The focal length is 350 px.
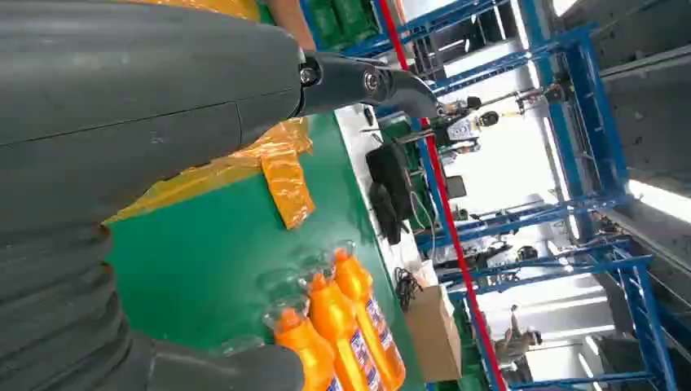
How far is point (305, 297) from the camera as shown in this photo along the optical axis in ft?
1.798

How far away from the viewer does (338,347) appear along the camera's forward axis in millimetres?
524

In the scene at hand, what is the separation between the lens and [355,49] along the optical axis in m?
2.551

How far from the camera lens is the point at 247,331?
408mm

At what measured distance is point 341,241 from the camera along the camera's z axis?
2.452 feet
